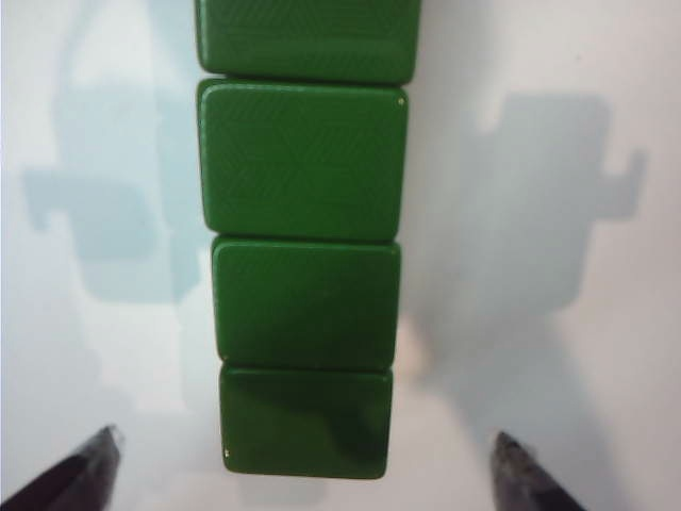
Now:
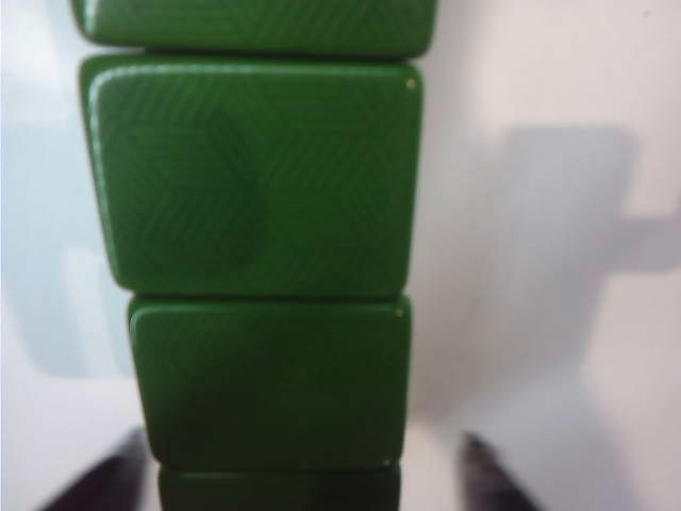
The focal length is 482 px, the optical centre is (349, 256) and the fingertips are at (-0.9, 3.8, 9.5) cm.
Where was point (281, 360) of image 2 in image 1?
[312, 283]
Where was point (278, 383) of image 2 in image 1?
[309, 301]
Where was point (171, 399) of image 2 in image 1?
[236, 310]
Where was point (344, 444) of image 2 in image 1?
[353, 350]
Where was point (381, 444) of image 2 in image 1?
[378, 351]
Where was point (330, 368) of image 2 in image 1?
[345, 291]
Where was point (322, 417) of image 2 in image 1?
[338, 328]
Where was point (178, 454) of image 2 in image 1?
[236, 353]
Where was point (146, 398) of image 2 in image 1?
[218, 309]
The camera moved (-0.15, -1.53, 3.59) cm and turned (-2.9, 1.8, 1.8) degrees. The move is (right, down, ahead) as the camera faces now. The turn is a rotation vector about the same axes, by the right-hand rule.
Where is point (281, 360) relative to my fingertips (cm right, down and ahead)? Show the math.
In image 1: (312, 283)
Lens distortion: small
Corrected for the turn = (312, 283) rotated by (2.9, -1.8, -1.8) degrees = (297, 260)
Parallax in y = 260 − 360 = -100 px
Pixels from centre = 260 − 256 = 4 px
Depth = (focal length × move down − pixels from centre × move ahead) ÷ parallax = (482 × (-1.53) − 4 × 3.59) ÷ (-100) = (-737.46 − 14.36) ÷ (-100) = -751.82 ÷ (-100) = 7.5 cm
Right of the camera = (x − centre x) × depth ÷ focal length = (281 − 349) × 7.5 ÷ 482 = -1.1 cm
Down from the camera = (y − centre y) × depth ÷ focal length = (360 − 256) × 7.5 ÷ 482 = 1.6 cm
From the fingertips = (right, down, depth) − fingertips = (-1.1, 1.6, 7.5) − (-0.9, 3.8, 9.5) = (-0.2, -2.2, -2.0) cm
Between the fingers? no
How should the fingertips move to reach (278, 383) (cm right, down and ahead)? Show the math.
In image 1: (309, 301)
Lens distortion: small
Corrected for the turn = (309, 301) rotated by (2.9, -1.8, -1.8) degrees = (295, 278)
Parallax in y = 278 − 383 = -105 px
Pixels from centre = 278 − 256 = 22 px
Depth = (focal length × move down − pixels from centre × move ahead) ÷ parallax = (482 × (-1.53) − 22 × 3.59) ÷ (-105) = (-737.46 − 78.98) ÷ (-105) = -816.44 ÷ (-105) = 7.8 cm
Right of the camera = (x − centre x) × depth ÷ focal length = (278 − 349) × 7.8 ÷ 482 = -1.1 cm
Down from the camera = (y − centre y) × depth ÷ focal length = (383 − 256) × 7.8 ÷ 482 = 2.1 cm
From the fingertips = (right, down, depth) − fingertips = (-1.1, 2.1, 7.8) − (-0.9, 3.8, 9.5) = (-0.2, -1.7, -1.7) cm
Between the fingers? no
